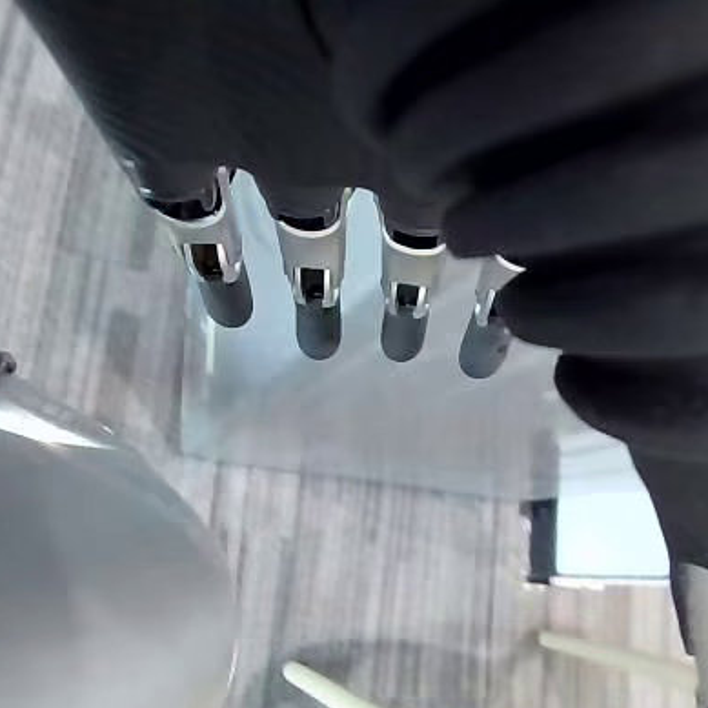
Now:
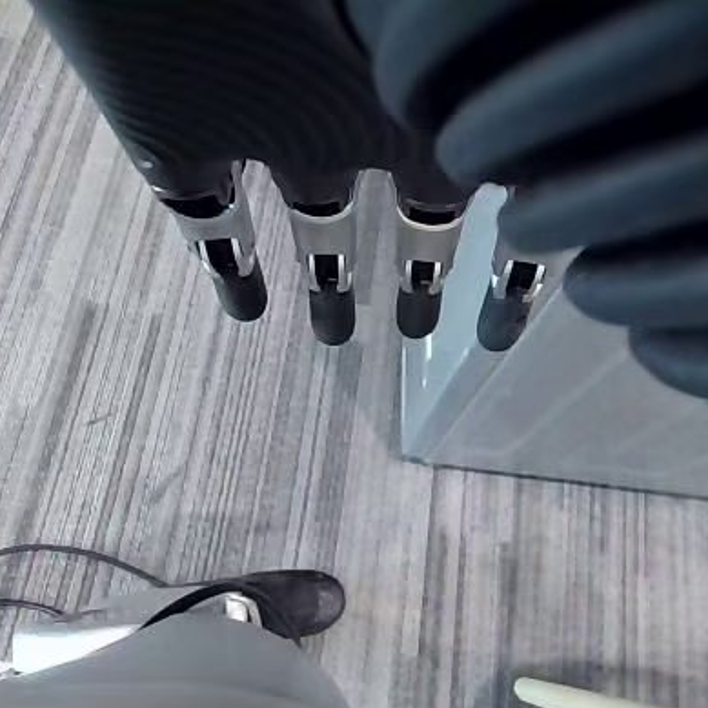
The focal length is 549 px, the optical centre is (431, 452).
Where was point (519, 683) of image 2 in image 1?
[287, 668]
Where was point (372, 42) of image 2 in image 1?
on the gripper
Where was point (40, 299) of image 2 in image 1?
out of view
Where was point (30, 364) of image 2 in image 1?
out of view
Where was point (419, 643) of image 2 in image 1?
hidden
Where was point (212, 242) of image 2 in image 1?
on the gripper
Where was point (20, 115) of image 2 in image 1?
out of view
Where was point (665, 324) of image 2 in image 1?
on the gripper
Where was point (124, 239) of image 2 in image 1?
out of view
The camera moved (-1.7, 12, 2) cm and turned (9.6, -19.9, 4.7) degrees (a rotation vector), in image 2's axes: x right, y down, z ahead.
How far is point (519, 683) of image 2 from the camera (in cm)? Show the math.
Match in image 1: (287, 668)
Lens distortion: small
Corrected for the turn = (287, 668) rotated by (-9.6, 19.9, -4.7) degrees = (501, 780)
Disparity in y = 780 - 683 = 97 px
Pixels from centre = 780 - 452 = 328 px
Depth = (focal length · move down - pixels from centre · move ahead) / disparity = (549 · 12 - 328 · 2) / 97 = (6588 - 656) / 97 = 5932 / 97 = 61.2 cm
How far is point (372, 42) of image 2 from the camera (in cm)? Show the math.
Match in image 1: it moves with the camera, so can't triangulate
Estimated depth ≈ 5.5 cm
